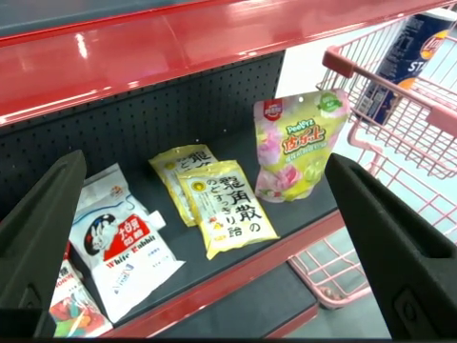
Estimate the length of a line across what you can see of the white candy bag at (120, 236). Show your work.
Physical span ~ 12.1 cm
Edge pixels: (84, 261), (148, 218)
Apparent span = sqrt((148 - 84)**2 + (261 - 218)**2) = 77 px
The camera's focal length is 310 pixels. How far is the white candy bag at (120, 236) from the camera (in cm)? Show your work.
Distance = focal length * physical span / apparent span = 310 * 12.1 / 77 = 48.7 cm
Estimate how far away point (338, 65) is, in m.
0.592
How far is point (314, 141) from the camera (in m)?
0.547
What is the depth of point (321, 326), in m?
0.939
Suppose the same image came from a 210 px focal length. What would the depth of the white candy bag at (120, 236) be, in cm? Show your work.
Distance = focal length * physical span / apparent span = 210 * 12.1 / 77 = 33.0 cm
